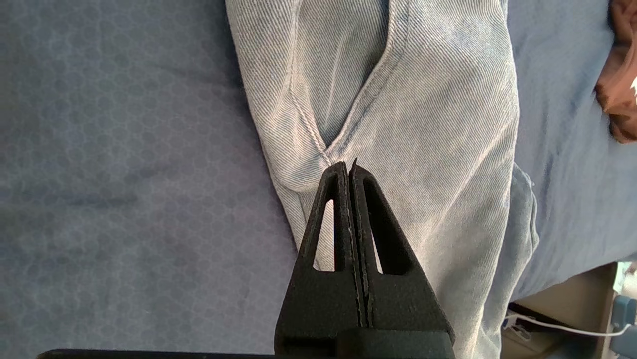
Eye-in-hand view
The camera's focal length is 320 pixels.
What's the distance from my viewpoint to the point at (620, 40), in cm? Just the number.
46

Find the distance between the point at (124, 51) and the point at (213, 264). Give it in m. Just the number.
0.12

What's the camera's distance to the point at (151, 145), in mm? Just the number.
162

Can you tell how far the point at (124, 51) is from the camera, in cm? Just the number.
15

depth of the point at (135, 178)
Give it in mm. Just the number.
160

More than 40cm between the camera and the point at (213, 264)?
No

